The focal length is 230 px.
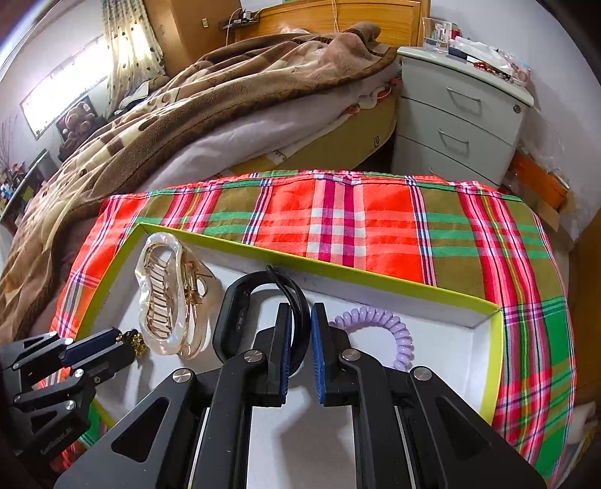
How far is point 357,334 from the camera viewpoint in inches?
4.92

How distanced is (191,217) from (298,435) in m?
0.201

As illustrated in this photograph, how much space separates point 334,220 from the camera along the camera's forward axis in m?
0.172

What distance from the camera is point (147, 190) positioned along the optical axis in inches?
13.60

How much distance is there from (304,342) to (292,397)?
3.5 cm

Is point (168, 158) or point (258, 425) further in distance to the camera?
point (168, 158)

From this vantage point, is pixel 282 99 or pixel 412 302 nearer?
pixel 412 302

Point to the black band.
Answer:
(233, 305)

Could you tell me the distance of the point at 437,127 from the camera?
0.517m

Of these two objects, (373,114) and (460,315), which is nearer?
(460,315)

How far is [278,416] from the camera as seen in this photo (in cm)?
10.6

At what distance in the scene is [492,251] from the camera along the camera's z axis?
13.8 centimetres

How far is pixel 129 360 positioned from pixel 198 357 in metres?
0.056

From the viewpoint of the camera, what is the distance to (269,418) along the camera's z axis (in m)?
0.106

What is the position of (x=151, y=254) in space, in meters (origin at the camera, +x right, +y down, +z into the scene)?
(-0.104, 0.001, 0.140)

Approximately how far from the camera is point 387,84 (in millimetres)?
555

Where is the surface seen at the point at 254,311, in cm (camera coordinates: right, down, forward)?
(-2.9, 3.8, 14.3)

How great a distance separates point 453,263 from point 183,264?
7.14 inches
